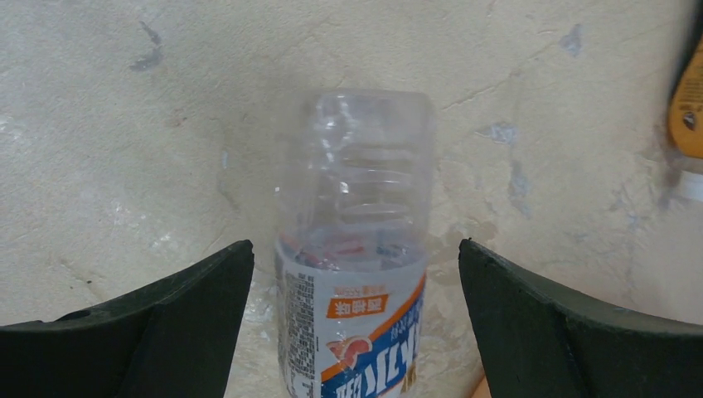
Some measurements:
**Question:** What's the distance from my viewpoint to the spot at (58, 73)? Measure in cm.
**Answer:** 14.9 cm

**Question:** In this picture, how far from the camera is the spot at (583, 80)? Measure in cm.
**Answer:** 22.4 cm

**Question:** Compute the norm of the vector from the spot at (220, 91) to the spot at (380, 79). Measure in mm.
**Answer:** 80 mm

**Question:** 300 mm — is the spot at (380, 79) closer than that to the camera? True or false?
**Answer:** True

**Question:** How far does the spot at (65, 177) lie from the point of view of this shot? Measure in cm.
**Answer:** 15.9 cm

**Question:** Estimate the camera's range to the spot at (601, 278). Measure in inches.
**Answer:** 10.8 in

